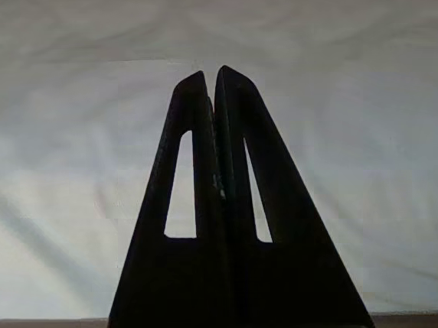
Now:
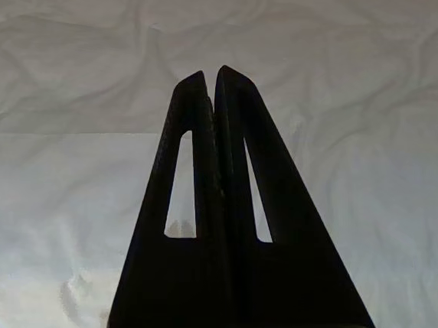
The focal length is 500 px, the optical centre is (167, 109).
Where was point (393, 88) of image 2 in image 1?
[383, 26]
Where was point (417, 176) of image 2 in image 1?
[401, 93]
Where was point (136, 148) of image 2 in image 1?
[161, 73]
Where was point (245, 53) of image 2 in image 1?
[251, 2]
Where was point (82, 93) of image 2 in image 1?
[109, 33]
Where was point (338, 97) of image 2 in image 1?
[334, 34]
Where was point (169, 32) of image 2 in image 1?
out of view
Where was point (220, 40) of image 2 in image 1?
out of view
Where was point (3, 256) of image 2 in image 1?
[48, 158]
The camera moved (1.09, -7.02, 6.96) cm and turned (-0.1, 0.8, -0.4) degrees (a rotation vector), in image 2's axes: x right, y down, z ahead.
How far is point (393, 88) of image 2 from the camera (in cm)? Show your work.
Same point in image 1: (383, 26)
Lens distortion: small
With the camera's turn undone = (383, 26) rotated by (0.1, -0.8, 0.4) degrees = (375, 27)
Parallax in y = 27 - 88 = -61 px
Pixels from centre = 27 - 109 = -82 px
Depth = (focal length * move down - pixels from centre * move ahead) / parallax = (500 * (-7.02) - (-82) * 6.96) / (-61) = (-3510 - (-570.72)) / (-61) = -2939.28 / (-61) = 48.2 cm
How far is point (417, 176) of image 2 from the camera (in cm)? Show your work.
Same point in image 1: (401, 93)
Lens distortion: small
With the camera's turn undone = (401, 93) rotated by (0.1, -0.8, 0.4) degrees = (393, 94)
Parallax in y = 94 - 176 = -82 px
Pixels from centre = 94 - 109 = -15 px
Depth = (focal length * move down - pixels from centre * move ahead) / parallax = (500 * (-7.02) - (-15) * 6.96) / (-82) = (-3510 - (-104.4)) / (-82) = -3405.6 / (-82) = 41.5 cm
